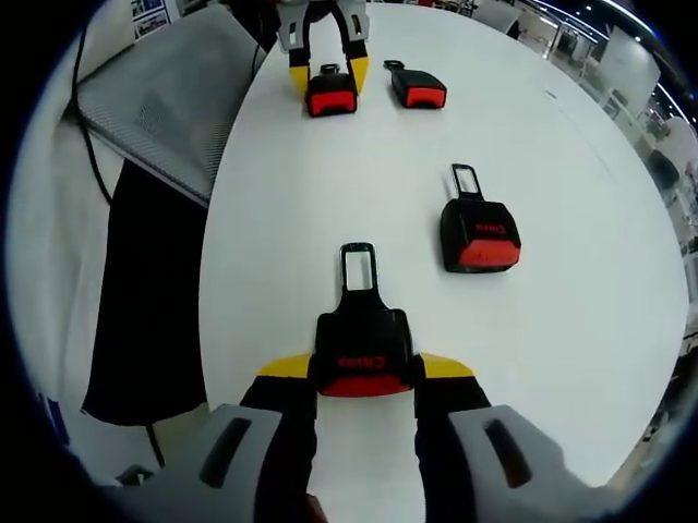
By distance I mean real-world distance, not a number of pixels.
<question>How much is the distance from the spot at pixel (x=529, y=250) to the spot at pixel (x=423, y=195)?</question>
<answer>10.2 cm.</answer>
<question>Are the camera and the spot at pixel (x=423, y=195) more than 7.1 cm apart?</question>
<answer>Yes.</answer>
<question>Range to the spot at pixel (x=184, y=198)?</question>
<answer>16.2 cm.</answer>
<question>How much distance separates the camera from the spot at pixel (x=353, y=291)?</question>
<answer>13.9 cm.</answer>
